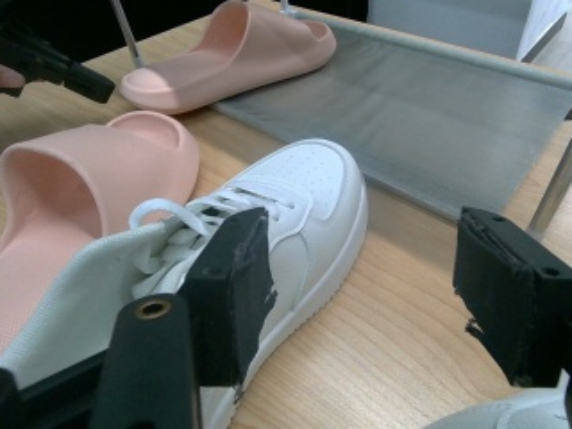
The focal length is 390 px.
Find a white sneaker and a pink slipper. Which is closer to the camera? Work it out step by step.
White sneaker: at (306, 183), depth ≈ 24.2 cm
Pink slipper: at (260, 49), depth ≈ 42.0 cm
Depths: 24.2 < 42.0
Closer to the camera: white sneaker
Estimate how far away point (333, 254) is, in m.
0.232
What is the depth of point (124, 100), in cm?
45.0
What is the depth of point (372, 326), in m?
0.239
